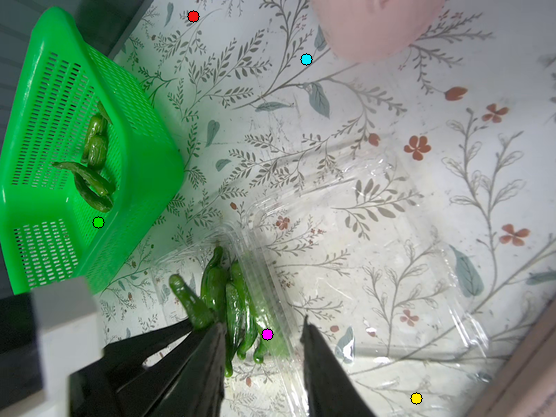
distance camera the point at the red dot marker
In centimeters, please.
roughly 28.0 cm
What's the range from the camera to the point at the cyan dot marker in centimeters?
roughly 22.1 cm
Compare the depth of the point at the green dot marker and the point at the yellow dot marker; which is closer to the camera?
the point at the yellow dot marker
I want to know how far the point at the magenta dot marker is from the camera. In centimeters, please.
roughly 24.3 cm
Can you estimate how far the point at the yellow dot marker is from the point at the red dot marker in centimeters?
roughly 43.1 cm
